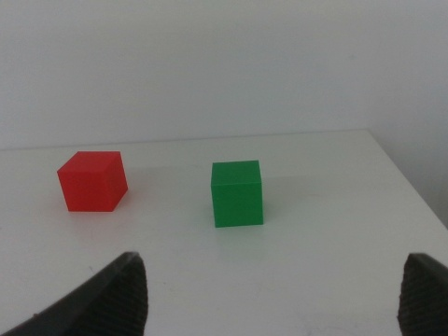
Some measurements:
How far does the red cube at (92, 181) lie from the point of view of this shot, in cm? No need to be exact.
It's 46 centimetres away.
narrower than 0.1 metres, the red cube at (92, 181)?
Yep
